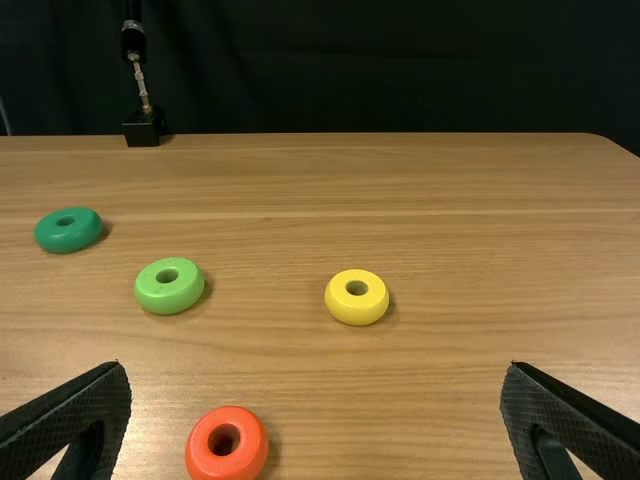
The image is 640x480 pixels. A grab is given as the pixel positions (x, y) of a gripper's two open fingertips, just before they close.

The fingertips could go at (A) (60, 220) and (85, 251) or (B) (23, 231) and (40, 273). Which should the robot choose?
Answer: A

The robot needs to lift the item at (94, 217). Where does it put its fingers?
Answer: [[26, 250], [113, 221]]

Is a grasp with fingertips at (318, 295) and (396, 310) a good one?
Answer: Yes

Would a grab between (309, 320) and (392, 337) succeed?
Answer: No

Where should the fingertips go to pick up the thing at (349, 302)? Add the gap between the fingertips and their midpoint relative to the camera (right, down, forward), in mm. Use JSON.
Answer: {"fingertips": [[312, 298], [400, 308]], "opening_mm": 69, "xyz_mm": [33, 48, 305]}

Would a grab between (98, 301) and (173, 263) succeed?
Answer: No

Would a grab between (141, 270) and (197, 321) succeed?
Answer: Yes

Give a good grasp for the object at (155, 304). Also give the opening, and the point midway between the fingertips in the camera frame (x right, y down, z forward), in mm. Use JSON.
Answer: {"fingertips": [[124, 306], [216, 278]], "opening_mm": 74, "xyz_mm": [-115, 41, 315]}

